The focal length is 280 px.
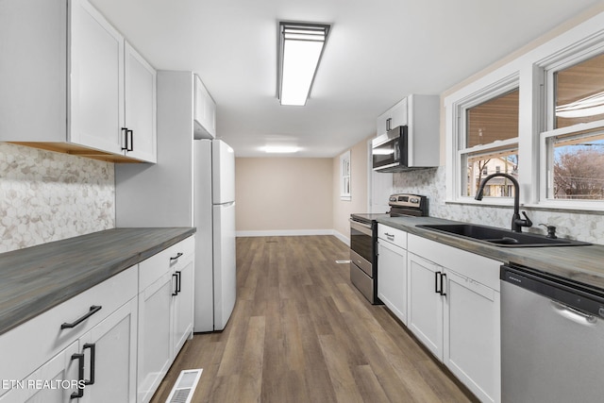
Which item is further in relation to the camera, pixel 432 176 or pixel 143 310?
pixel 432 176

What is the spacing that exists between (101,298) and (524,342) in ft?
5.77

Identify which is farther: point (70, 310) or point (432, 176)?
point (432, 176)

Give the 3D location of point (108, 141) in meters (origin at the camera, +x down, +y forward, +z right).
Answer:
(-0.35, 1.64, -1.14)

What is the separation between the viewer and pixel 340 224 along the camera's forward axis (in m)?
7.36

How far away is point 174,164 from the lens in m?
2.31

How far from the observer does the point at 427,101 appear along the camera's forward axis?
2969 mm

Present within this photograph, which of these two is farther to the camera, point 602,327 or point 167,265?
point 167,265

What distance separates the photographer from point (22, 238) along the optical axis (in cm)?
145

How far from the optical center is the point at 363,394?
166 centimetres

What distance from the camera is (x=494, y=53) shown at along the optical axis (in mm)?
2076

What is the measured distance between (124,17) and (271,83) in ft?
4.13

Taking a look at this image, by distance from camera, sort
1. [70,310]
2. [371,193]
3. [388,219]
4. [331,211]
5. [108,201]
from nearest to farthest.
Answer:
[70,310] < [108,201] < [388,219] < [371,193] < [331,211]

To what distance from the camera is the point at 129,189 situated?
7.49 ft

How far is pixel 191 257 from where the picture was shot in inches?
88.7

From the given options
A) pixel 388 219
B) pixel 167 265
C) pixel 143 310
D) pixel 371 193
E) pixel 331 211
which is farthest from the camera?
pixel 331 211

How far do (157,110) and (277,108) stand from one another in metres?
1.50

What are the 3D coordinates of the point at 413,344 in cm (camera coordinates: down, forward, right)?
(113, 223, 89)

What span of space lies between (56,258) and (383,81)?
269cm

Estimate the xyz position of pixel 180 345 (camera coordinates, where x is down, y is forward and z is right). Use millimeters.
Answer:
(1035, 2010, -869)

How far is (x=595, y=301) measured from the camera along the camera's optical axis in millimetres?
949

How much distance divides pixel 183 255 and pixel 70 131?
1066mm

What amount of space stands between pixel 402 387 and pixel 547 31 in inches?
95.3
